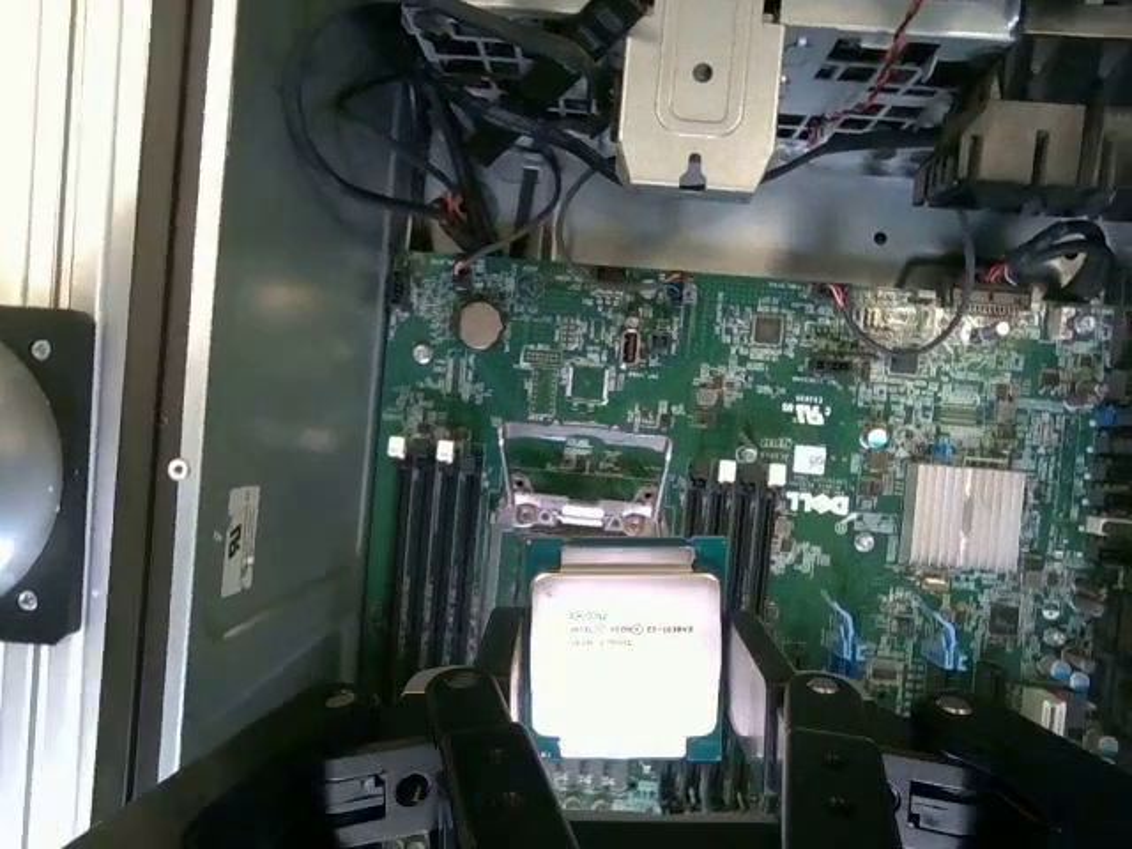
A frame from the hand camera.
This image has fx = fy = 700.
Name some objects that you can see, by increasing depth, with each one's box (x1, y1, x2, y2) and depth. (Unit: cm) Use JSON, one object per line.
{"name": "black cable", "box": [283, 18, 446, 221], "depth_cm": 19.2}
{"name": "black cable", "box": [407, 0, 598, 76], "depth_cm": 21.0}
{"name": "black cable", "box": [426, 69, 619, 182], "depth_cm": 25.4}
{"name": "black cable", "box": [761, 129, 941, 184], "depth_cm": 27.0}
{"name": "silver heat sink", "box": [900, 463, 1026, 573], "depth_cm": 28.0}
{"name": "black cable", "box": [1003, 219, 1120, 301], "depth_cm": 28.2}
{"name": "green computer motherboard", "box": [366, 255, 1111, 711], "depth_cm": 28.8}
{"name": "black memory slot", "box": [685, 478, 706, 536], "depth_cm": 29.2}
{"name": "black memory slot", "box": [745, 492, 776, 617], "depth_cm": 29.3}
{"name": "black memory slot", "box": [416, 463, 458, 669], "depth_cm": 29.7}
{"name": "black memory slot", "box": [382, 460, 423, 700], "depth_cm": 29.8}
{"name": "black memory slot", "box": [447, 456, 483, 663], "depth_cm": 29.9}
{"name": "black memory slot", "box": [398, 458, 435, 690], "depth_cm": 30.0}
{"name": "black cable", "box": [417, 78, 497, 244], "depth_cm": 30.4}

